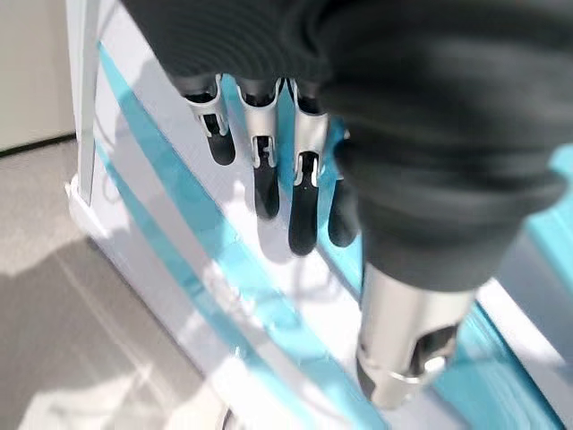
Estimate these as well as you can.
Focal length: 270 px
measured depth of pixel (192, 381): 58.3 centimeters.
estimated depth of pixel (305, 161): 12.3 centimeters.
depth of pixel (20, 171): 52.9 centimeters.
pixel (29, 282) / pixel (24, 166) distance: 22.6 centimeters.
